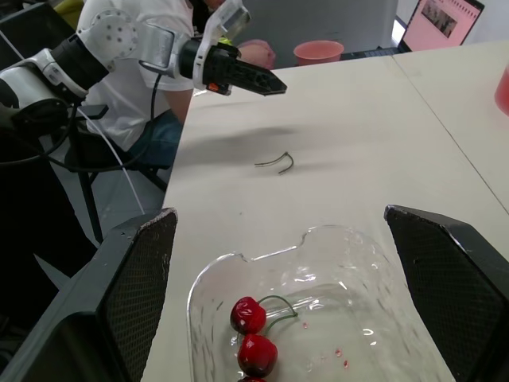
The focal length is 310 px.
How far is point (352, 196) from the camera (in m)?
0.367
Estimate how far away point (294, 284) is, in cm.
30.2
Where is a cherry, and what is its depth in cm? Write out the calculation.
Pixel: (257, 358)
Opposite edges: (239, 350), (274, 362)
Size in the image = √((274 − 239)² + (362 − 350)²) = 37 px
True size ≈ 2.9 cm
Depth = focal length × true size ÷ size in the image = 310 × 2.9 ÷ 37 = 24.3 cm
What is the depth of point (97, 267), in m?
0.063
